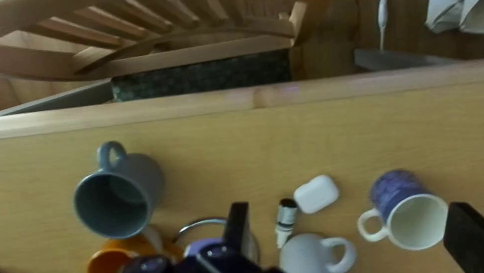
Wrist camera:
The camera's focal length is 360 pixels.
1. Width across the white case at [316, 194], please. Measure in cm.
4.4cm wide.
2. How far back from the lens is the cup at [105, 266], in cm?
Close to 50.3cm.
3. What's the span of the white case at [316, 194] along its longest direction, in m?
Somewhere around 0.062m.
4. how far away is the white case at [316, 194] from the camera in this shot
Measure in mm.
Its depth is about 517mm.
